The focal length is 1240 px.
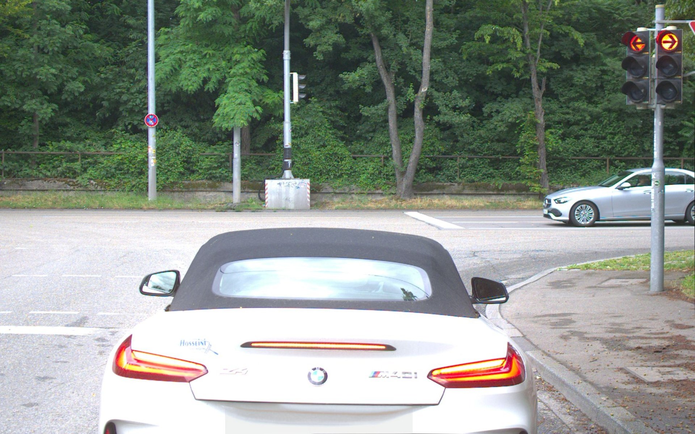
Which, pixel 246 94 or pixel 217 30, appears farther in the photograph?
pixel 217 30

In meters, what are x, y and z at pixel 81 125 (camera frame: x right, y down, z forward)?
(-9.10, -3.00, 42.83)

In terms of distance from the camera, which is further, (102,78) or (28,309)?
(102,78)

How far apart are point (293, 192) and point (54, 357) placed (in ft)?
94.3

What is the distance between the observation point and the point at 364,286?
4.74 meters

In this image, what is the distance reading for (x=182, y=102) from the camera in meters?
42.4

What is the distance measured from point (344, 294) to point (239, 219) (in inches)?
1144

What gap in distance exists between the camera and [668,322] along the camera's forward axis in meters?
12.8

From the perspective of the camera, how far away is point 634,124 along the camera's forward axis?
134ft

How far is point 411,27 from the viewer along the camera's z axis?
134 feet

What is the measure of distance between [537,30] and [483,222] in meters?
9.88

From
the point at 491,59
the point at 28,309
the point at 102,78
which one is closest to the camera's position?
the point at 28,309

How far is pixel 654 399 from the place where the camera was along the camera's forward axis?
855 cm

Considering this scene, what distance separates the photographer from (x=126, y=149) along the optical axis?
136 feet

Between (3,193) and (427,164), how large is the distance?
13827 millimetres

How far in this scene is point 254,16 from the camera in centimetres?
4080

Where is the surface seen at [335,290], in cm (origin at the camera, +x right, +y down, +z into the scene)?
(-4, 30, 475)

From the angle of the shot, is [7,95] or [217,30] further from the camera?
[217,30]

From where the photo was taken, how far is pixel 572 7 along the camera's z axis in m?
43.2

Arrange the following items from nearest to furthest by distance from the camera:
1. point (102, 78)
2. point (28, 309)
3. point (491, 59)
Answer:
point (28, 309) → point (102, 78) → point (491, 59)

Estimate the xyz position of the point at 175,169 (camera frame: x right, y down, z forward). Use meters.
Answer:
(-5.59, -1.40, 40.88)

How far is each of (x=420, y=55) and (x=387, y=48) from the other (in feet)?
4.59

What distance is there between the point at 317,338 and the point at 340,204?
116ft
